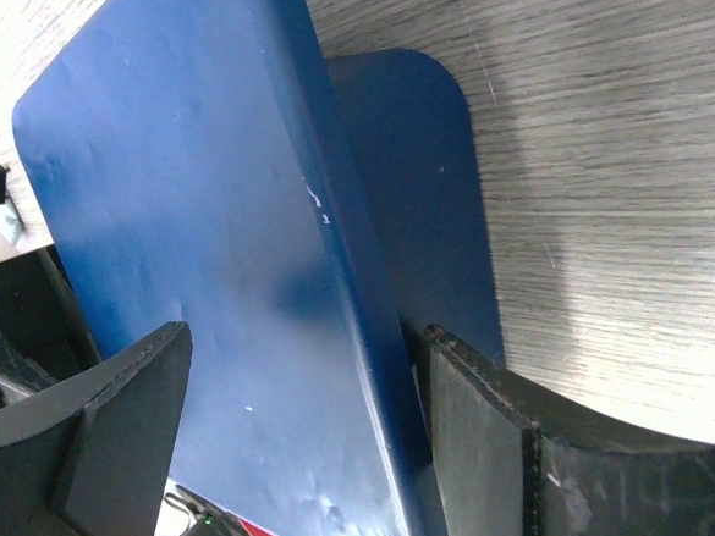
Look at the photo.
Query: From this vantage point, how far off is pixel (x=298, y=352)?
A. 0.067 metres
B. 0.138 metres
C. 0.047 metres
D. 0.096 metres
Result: B
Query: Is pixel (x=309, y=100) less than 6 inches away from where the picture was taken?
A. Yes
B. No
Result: A
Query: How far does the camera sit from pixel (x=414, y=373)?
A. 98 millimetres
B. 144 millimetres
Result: B
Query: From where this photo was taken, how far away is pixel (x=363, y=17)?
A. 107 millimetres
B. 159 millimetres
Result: B
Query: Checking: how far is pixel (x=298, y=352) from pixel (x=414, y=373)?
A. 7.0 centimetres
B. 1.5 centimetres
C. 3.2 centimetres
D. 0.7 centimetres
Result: C
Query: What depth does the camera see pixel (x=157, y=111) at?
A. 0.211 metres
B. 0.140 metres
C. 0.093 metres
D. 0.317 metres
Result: B
